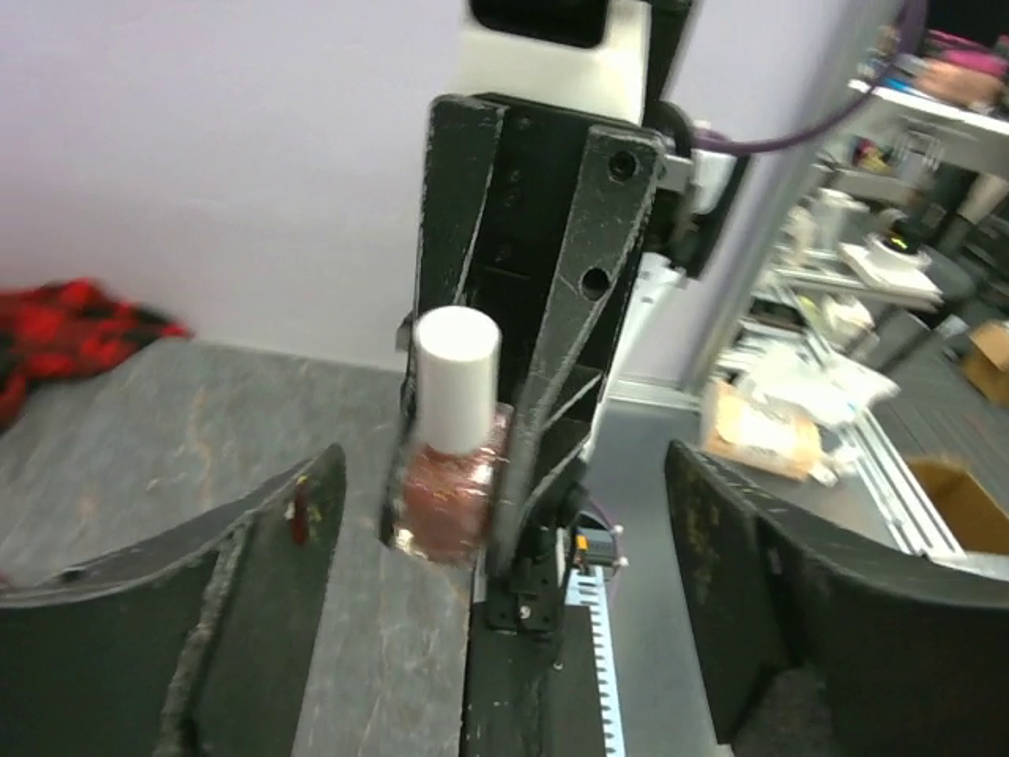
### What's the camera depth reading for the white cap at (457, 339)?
121 millimetres

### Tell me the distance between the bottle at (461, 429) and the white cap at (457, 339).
21 millimetres

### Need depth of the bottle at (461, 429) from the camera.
131 millimetres

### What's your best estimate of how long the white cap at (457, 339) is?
33 millimetres

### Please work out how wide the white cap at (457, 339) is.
16 millimetres

